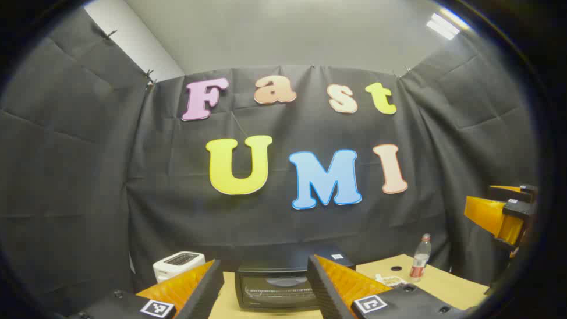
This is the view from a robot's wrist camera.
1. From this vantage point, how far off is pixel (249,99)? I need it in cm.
106.0 cm
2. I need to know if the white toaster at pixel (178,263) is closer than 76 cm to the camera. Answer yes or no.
Yes
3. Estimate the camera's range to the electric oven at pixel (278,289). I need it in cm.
42.8 cm
